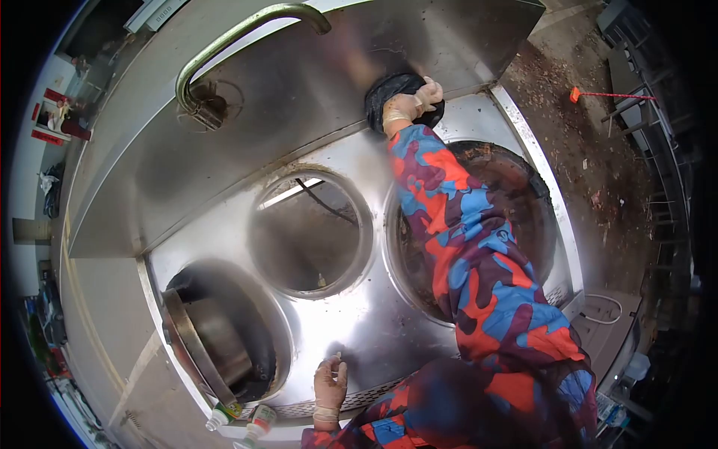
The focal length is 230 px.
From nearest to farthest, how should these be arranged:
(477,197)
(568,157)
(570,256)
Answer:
(477,197) → (570,256) → (568,157)

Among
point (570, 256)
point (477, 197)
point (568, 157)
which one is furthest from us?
point (568, 157)

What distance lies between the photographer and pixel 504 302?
16.7 centimetres

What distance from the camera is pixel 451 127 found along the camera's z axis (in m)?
0.51

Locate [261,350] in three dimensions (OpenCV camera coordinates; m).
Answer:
(-0.221, 0.292, 0.429)

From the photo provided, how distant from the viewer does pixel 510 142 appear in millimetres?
490

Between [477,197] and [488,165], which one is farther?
[488,165]

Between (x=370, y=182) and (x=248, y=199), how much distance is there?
0.30m

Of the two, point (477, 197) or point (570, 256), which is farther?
point (570, 256)

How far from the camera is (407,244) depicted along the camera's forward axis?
1.373 ft

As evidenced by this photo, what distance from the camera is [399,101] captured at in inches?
14.45

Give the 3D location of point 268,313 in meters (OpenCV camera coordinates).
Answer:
(-0.209, 0.210, 0.475)

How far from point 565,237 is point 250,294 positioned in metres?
0.82

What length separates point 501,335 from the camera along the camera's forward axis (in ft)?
0.50

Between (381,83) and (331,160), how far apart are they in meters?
0.23

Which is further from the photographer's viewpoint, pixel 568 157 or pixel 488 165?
pixel 568 157

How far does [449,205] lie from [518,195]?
0.32m

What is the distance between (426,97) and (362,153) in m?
0.21

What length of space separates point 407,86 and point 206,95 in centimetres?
32.7

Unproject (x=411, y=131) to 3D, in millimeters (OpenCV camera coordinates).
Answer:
(86, -149, 345)

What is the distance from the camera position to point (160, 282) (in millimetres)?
563

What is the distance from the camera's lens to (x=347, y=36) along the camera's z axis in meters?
0.39

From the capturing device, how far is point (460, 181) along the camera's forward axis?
291 millimetres
